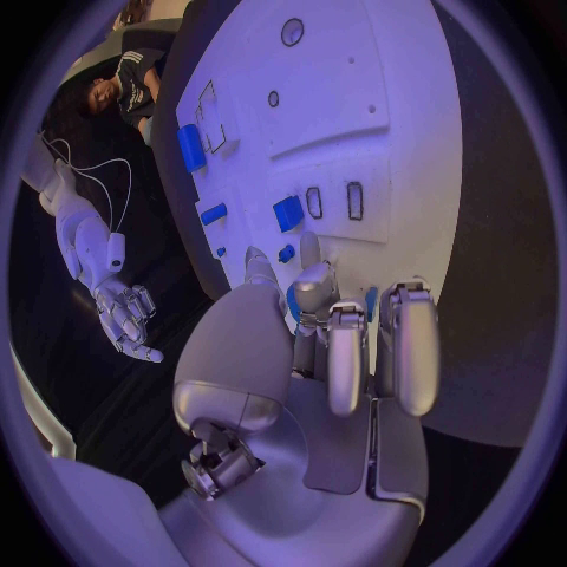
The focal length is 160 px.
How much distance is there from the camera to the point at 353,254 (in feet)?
0.475

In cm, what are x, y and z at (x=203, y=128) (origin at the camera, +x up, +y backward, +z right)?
(17.6, -16.9, -11.8)

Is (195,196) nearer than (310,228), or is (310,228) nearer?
(310,228)

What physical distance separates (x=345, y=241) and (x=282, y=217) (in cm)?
6.1

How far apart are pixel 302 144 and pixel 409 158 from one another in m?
0.083

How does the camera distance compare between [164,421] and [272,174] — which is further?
[164,421]

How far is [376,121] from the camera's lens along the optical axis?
0.250 feet

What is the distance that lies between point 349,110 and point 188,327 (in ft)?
3.548

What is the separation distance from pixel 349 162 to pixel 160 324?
1245 millimetres

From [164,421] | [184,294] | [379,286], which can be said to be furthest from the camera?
[184,294]

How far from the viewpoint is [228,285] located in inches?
15.55

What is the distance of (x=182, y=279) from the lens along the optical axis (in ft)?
3.107

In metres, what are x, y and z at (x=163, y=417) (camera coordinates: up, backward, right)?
(-0.483, -0.501, -0.556)

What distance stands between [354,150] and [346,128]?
16 mm

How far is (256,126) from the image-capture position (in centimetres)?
13.9

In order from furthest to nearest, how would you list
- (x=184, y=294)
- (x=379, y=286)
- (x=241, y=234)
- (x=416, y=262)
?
(x=184, y=294) → (x=241, y=234) → (x=379, y=286) → (x=416, y=262)

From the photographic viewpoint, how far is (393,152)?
0.276 ft

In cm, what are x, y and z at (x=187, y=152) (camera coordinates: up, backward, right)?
(15.9, -18.6, -15.1)

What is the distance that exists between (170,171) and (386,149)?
0.511 metres

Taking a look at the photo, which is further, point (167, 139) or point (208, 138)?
point (167, 139)

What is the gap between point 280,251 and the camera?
0.191 metres

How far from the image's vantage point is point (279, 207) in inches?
5.32

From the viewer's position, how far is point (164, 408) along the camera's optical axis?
533mm
